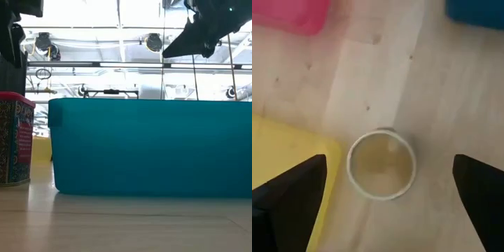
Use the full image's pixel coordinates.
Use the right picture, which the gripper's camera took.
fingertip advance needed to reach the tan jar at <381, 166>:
0.07 m
